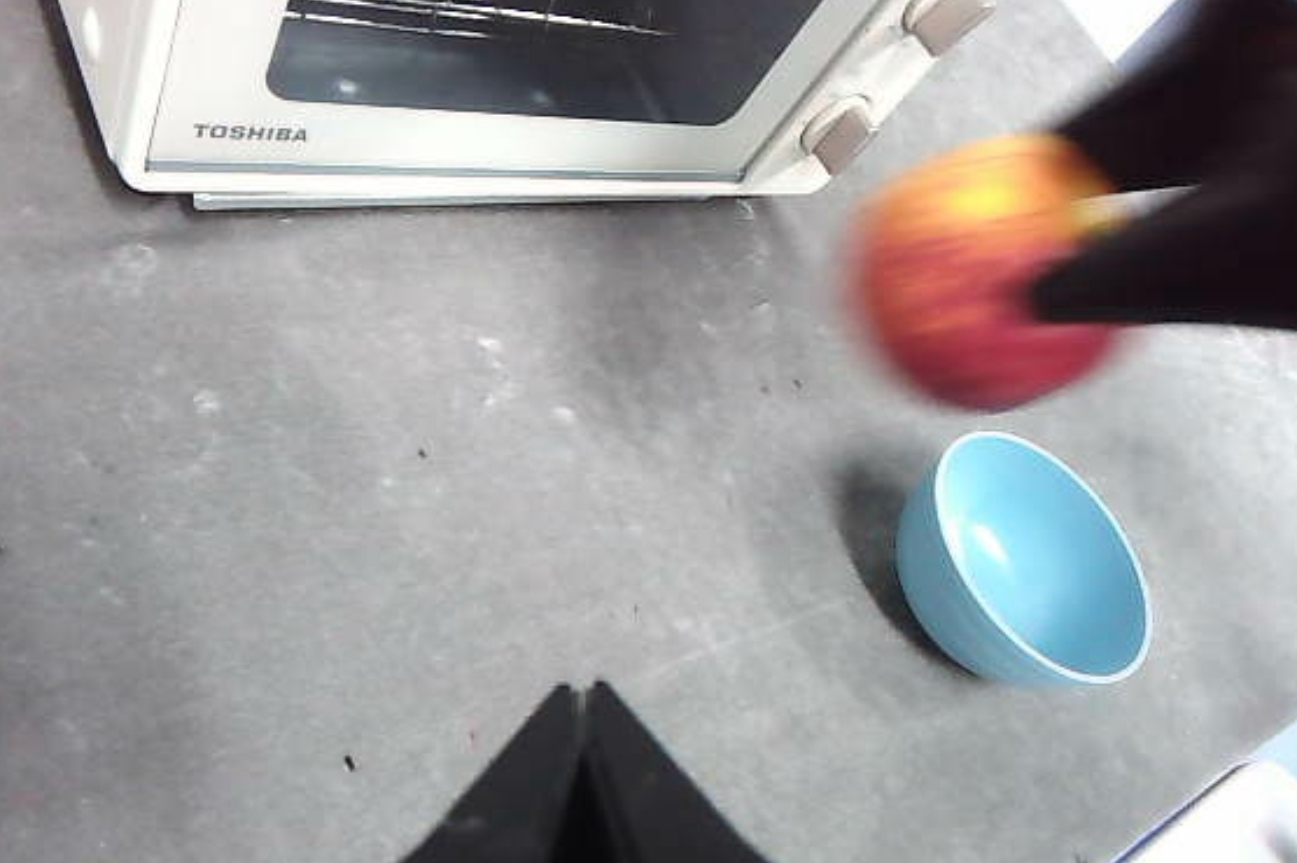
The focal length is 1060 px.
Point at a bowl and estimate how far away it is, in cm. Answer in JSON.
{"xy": [1020, 572], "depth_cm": 52.4}
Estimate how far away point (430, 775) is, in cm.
34.6
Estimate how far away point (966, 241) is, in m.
0.271
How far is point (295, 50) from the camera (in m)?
0.352
